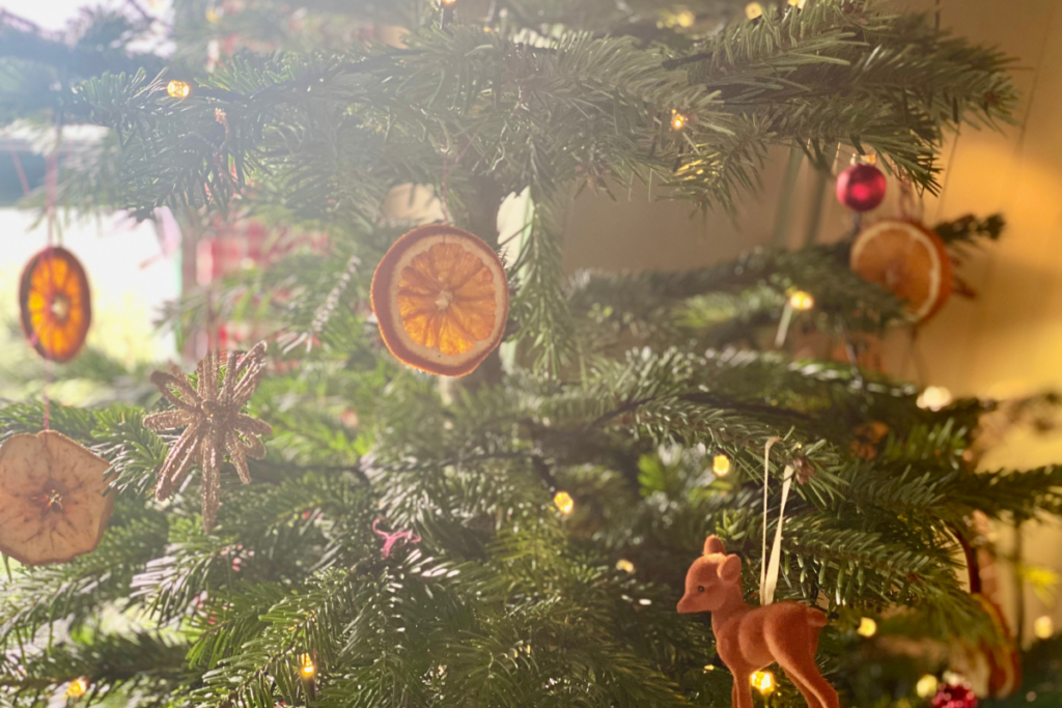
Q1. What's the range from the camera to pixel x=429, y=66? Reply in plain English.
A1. The depth of pixel x=429, y=66 is 40.0 cm.

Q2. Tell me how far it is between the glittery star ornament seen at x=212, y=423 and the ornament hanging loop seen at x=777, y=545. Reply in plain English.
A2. From the glittery star ornament seen at x=212, y=423 to the ornament hanging loop seen at x=777, y=545 it is 25.9 cm.

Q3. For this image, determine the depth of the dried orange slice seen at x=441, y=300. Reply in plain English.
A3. Relative to the camera, the dried orange slice seen at x=441, y=300 sits at a depth of 42.4 cm.

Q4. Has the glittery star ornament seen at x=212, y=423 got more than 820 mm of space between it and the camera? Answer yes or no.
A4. no

